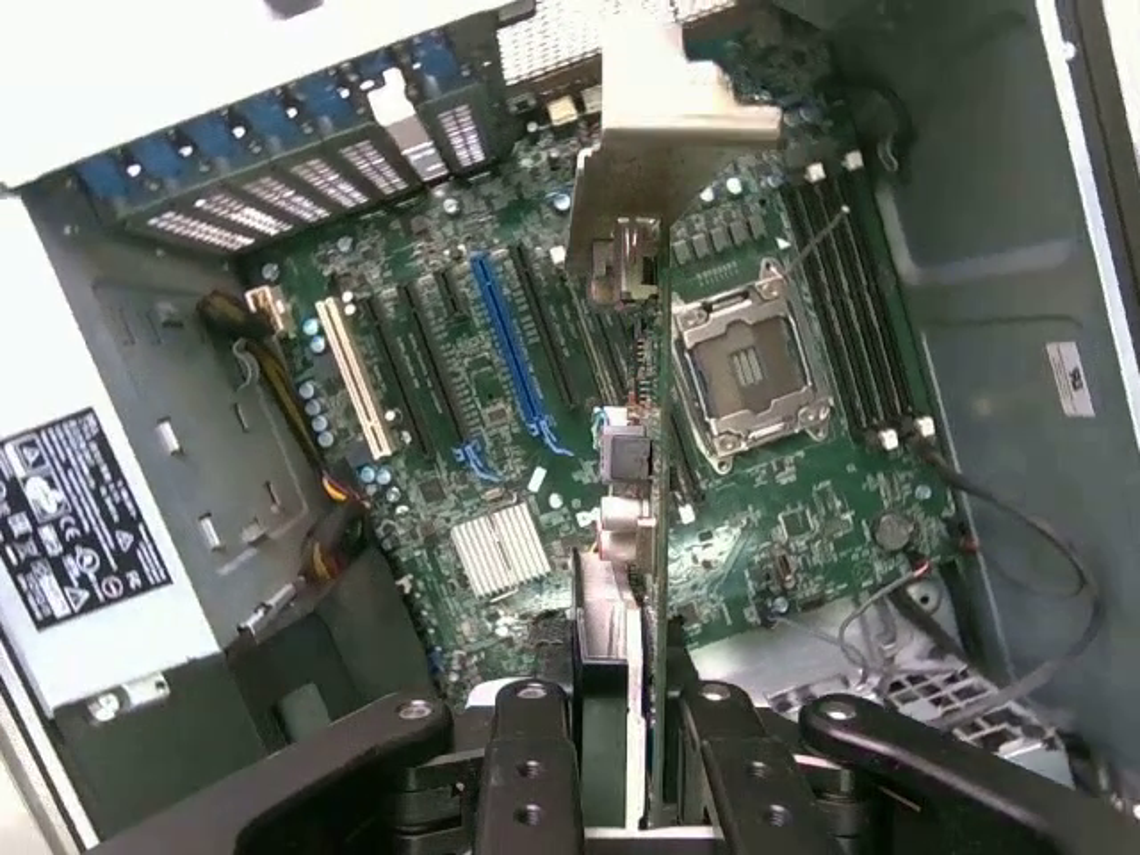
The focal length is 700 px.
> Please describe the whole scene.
An open computer case is seen from above, with a green motherboard that carries expansion slots, memory slots and a processor socket. A black gripper at the bottom of the view holds a circuit board with a metal bracket edge-on over the motherboard. Cables run along both sides of the case, and a black label with white printing is on a metal surface at the left.
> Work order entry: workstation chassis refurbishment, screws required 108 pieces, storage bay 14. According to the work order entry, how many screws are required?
The work order entry requires 108 pieces.
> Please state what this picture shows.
The picture shows a black gripper holding a circuit board edge-on above the green motherboard of an open computer case.
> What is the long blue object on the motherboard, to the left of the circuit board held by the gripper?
It is a blue expansion slot.
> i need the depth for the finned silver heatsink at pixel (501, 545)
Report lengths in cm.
38.0 cm.
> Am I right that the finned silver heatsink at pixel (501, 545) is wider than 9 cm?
No.
